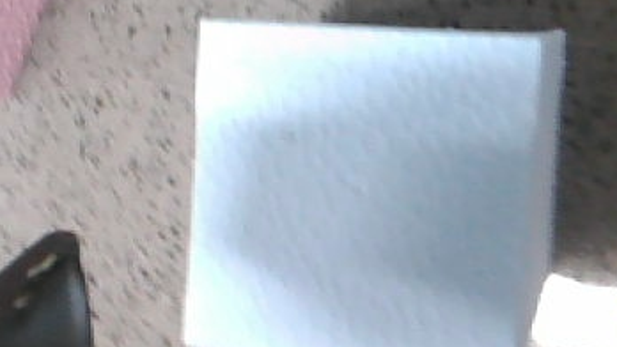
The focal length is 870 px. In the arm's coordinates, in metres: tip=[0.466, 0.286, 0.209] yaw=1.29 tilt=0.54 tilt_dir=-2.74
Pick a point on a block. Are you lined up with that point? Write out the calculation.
Block: at (376, 165)
Spot straight below the gripper: (427, 253)
Error right in the image ~ -0.008 m
Error up in the image ~ 0.014 m
Image right, in the arm's axes = (cos(yaw), sin(yaw)) = (cos(1.29), sin(1.29)) = (0.277, 0.961)
Image up, in the arm's axes = (-sin(yaw), cos(yaw)) = (-0.961, 0.277)
Move = error right * image right + error up * image up = -0.008 * (0.277, 0.961) + 0.014 * (-0.961, 0.277) = (-0.016, -0.004) m
Goal = tip + move = (0.466, 0.286) + (-0.016, -0.004) = (0.450, 0.282) m
Distance to move = sqrt((-0.016)**2 + (-0.004)**2) = 0.016 m
Lined up (within 0.02 m)? 0.016 < 0.02, so yes
